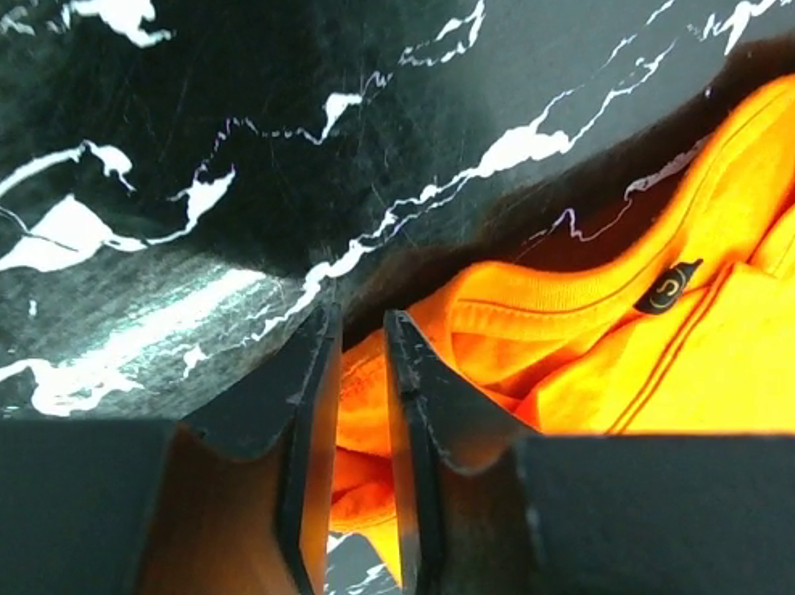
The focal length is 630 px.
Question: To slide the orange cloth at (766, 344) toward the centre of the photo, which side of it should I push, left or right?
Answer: right

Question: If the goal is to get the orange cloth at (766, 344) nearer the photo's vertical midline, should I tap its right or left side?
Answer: right

